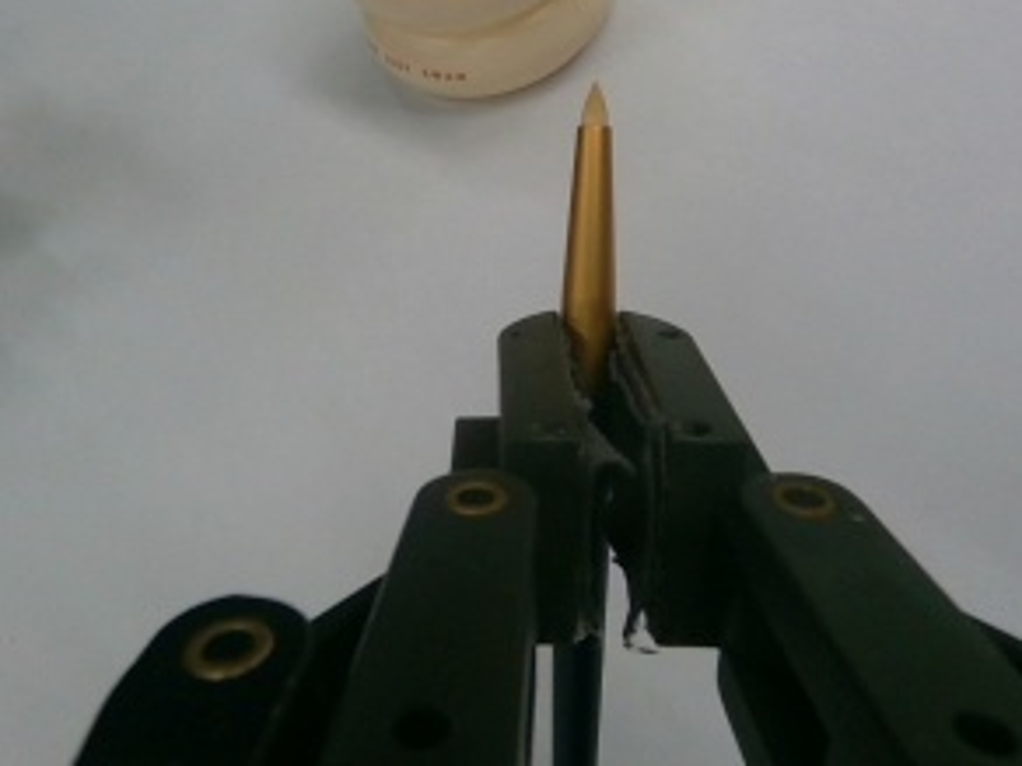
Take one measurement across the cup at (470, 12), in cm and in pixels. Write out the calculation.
True span ≈ 9.3 cm
Edges: (362, 12), (607, 12)
Apparent span = 607 − 362 = 245 px
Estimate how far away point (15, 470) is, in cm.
26.8
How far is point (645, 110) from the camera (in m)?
0.283
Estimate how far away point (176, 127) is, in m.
0.336
